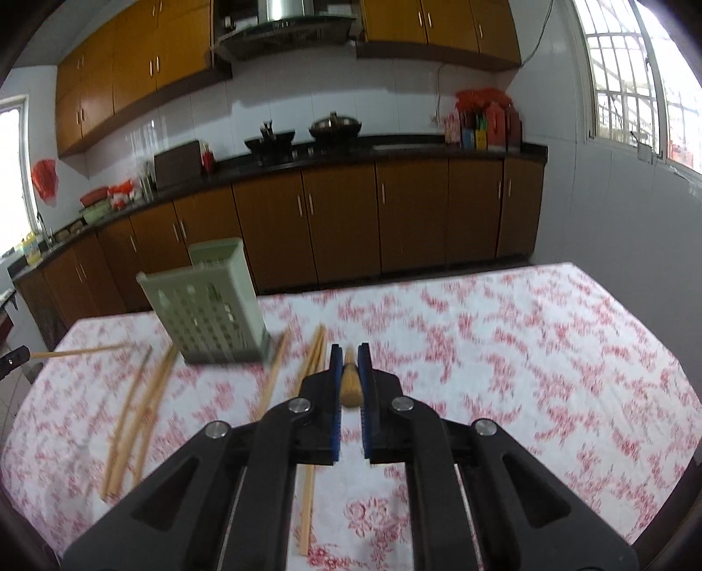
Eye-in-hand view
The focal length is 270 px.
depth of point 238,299 Roughly 268mm.
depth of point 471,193 Roughly 1390mm.
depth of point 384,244 Roughly 1515mm.
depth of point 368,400 Roughly 83mm.
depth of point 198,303 Roughly 265mm.
